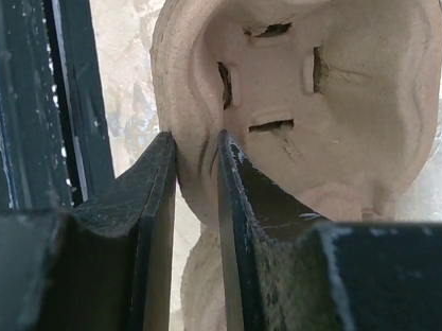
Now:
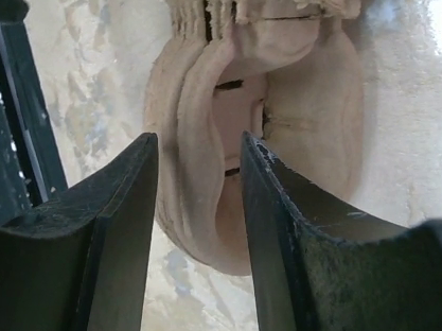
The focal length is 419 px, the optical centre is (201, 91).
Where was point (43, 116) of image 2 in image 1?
[96, 123]
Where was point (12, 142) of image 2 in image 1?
[62, 148]
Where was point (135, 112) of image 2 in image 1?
hidden
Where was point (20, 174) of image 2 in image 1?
[67, 181]
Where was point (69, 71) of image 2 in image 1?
[136, 81]
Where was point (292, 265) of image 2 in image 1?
on the gripper
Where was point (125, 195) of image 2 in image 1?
on the gripper
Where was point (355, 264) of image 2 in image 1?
on the gripper
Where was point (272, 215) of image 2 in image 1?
on the gripper
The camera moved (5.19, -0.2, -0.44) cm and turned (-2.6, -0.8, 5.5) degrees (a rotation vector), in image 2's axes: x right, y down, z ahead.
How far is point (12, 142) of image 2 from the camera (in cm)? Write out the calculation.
Match in image 1: (62, 148)
Lens distortion: small
With the camera's turn undone = (62, 148) rotated by (2.6, 0.8, -5.5) degrees = (74, 141)
Parallax in x = 74 − 12 = 62 px
Pixels from centre = 74 − 201 = -127 px
Depth = (focal length × move right − pixels from centre × move ahead) ÷ parallax = (419 × 5.19 − (-127) × (-0.44)) ÷ 62 = (2174.61 − 55.88) ÷ 62 = 2118.73 ÷ 62 = 34.2 cm
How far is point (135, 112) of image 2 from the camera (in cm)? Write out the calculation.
Match in image 1: hidden, so can't triangulate
Depth by eye ≈ 28.2 cm
